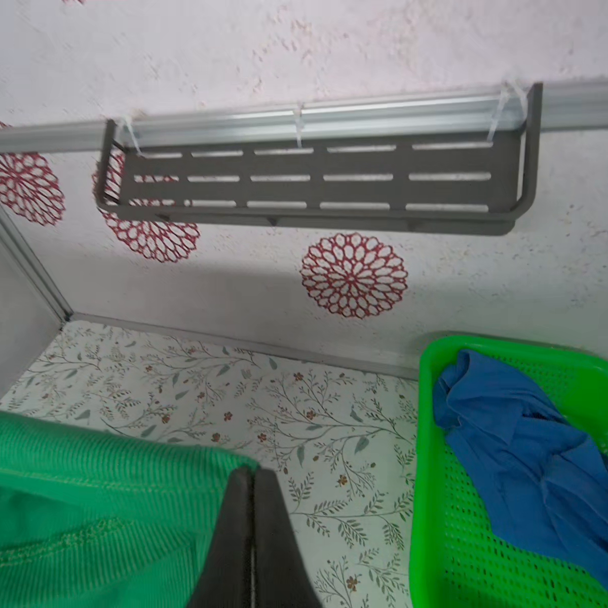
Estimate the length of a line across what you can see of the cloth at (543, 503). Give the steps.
Physical span ≈ 15.1 cm
Opposite edges: (510, 542), (595, 445)
Span in the image = √((595 − 510)² + (542 − 445)²) = 129 px
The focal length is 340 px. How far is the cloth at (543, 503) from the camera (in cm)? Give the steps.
Distance from the camera = focal length × physical span / span in the image = 340 × 15.1 / 129 = 39.8 cm
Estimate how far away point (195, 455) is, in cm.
10.6
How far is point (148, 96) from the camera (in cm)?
45.5
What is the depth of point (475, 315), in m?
0.52
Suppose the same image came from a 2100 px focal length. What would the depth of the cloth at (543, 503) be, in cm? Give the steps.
Distance from the camera = focal length × physical span / span in the image = 2100 × 15.1 / 129 = 245.8 cm
